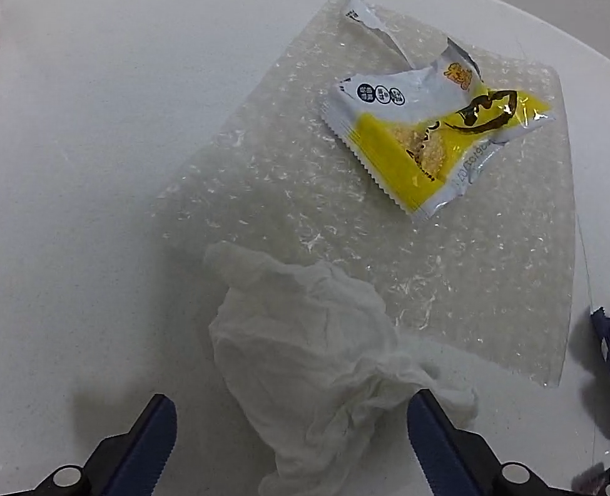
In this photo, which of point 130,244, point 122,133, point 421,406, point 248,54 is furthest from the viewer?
point 248,54

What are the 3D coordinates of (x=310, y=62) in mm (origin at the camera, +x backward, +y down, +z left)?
(-199, -104, -4)

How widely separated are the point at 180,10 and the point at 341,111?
0.154m

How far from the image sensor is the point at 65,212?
0.491ft

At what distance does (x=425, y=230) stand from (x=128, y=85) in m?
0.171

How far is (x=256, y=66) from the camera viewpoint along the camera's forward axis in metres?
0.195

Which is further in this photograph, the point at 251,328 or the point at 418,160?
the point at 418,160

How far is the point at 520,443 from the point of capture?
127 millimetres

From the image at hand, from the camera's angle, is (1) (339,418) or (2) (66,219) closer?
(1) (339,418)

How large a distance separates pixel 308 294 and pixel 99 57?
20.3 cm

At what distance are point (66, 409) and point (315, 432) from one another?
0.312ft

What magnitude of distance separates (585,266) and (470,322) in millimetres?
89

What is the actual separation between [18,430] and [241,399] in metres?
0.097

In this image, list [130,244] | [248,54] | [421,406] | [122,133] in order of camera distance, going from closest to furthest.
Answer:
[421,406] → [130,244] → [122,133] → [248,54]

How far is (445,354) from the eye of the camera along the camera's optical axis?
0.460 ft

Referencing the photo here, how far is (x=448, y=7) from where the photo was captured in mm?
258

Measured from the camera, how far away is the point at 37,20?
0.719 ft

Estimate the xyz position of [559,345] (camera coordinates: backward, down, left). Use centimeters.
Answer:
(-14.7, 4.0, -12.0)

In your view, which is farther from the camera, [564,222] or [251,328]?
[564,222]

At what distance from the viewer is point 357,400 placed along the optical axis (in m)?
0.114

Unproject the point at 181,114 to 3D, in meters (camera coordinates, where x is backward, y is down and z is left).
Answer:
(-0.176, -0.067, 0.060)

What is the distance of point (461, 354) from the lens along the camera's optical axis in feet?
0.462

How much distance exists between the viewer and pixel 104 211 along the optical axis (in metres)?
0.151
